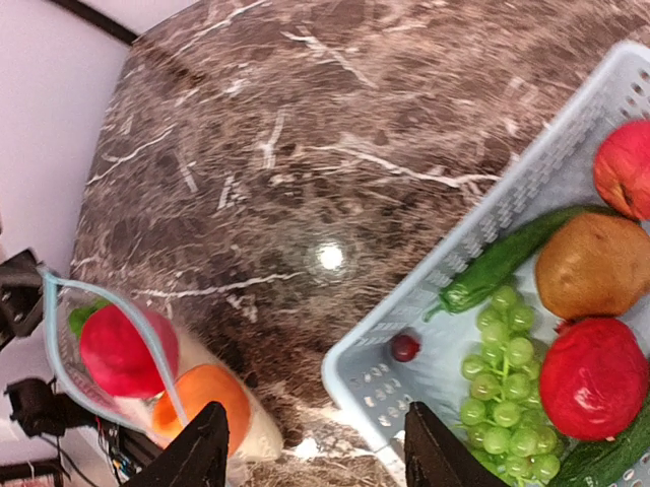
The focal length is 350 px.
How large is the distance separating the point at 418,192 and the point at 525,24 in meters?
0.201

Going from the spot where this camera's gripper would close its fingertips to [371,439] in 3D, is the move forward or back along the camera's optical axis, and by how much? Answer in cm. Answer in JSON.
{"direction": "forward", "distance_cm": 8.0}

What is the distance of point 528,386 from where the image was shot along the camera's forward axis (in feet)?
0.596

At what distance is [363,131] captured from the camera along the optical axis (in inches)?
12.00

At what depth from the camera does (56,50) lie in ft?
1.684

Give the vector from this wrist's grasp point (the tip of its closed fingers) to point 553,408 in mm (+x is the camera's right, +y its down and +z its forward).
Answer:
(134, 41, 56)

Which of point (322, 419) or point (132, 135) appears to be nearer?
point (322, 419)

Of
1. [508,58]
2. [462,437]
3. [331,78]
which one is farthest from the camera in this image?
[331,78]

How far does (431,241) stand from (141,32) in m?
0.795

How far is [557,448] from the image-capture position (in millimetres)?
165

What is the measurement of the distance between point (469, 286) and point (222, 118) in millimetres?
342

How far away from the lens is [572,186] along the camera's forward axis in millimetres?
206

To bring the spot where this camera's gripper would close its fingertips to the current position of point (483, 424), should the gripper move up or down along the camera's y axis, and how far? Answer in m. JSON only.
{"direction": "down", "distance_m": 0.066}

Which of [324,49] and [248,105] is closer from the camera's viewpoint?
[324,49]

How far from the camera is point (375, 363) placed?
23.2cm

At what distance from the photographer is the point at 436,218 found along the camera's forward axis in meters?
0.261

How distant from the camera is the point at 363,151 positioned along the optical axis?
301 mm

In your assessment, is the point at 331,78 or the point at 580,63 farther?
the point at 331,78

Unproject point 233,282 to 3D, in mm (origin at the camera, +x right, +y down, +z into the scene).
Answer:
(-85, 39, 349)

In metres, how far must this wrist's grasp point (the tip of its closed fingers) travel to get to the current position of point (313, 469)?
0.235

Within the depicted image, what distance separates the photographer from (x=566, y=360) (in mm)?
151

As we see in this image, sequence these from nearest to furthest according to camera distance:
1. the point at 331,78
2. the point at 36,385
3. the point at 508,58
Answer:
the point at 508,58 < the point at 331,78 < the point at 36,385

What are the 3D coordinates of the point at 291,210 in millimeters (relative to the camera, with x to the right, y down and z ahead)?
(-22, -32, 327)

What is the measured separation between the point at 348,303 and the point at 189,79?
408mm

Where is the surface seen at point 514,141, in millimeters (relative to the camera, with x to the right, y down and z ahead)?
(158, -81, 237)

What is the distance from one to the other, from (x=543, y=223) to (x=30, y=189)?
78.0cm

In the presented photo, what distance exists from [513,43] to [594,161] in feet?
0.463
